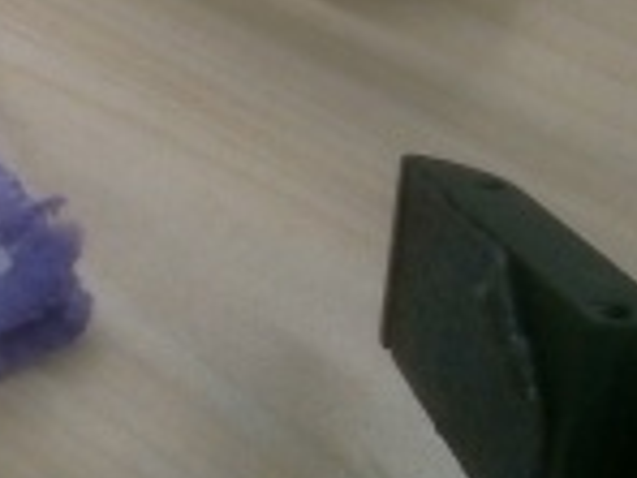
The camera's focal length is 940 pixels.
How much distance separates the camera from the point at (243, 200) in mm? Answer in JSON.
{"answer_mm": 149}
what's the real distance the point at (286, 127) to the point at (225, 6)
(in mm) Answer in JSON.
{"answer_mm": 25}
What is the depth value of the point at (286, 127) in mm? Answer in JSON.
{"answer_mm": 154}
Tell me how far into the scene the point at (583, 161) sits, measured from the camera. (in mm) Answer in JSON.
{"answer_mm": 161}
camera to the point at (225, 6) distance pls
(in mm) Answer in JSON.
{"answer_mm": 160}
how far between the point at (299, 200) and the point at (583, 161)
(in mm) Answer in JSON.
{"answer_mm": 45}
Where along the depth axis is the point at (299, 200), counting from the camera in mm? Answer in JSON.
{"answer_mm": 150}
Range to the point at (329, 53) in mm? Answer in JSON.
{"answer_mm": 160}
